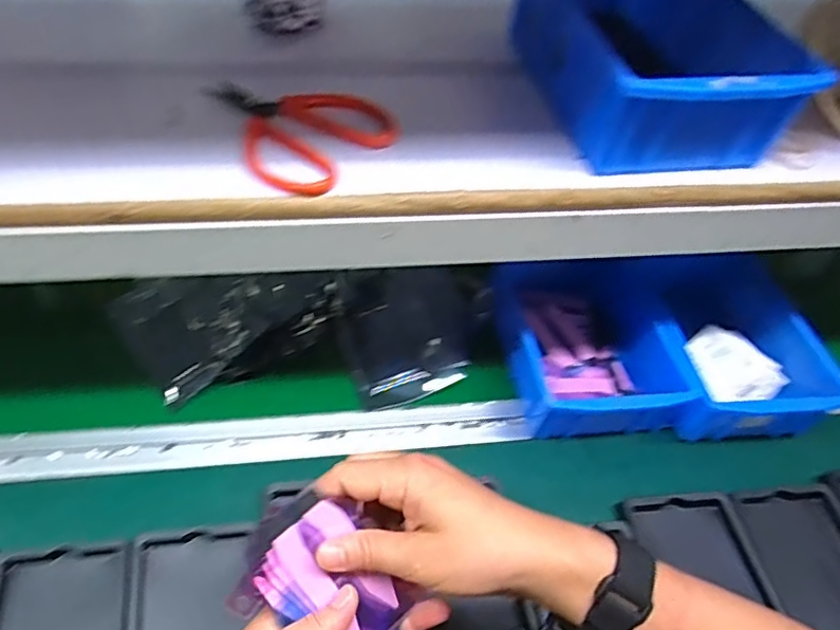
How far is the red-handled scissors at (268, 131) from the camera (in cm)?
40.0
